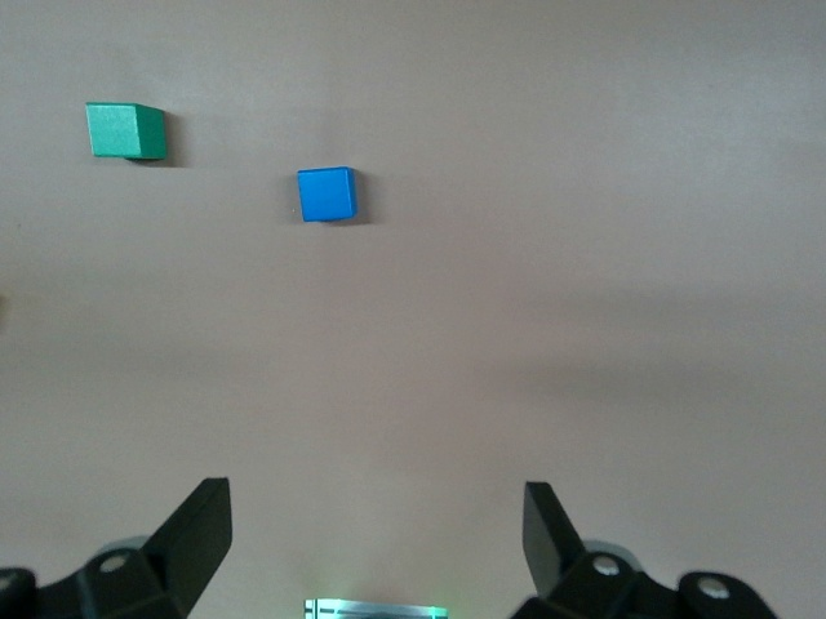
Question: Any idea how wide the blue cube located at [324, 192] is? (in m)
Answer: Close to 0.056 m.

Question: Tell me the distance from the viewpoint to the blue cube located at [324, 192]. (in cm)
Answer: 48.1 cm from the camera.

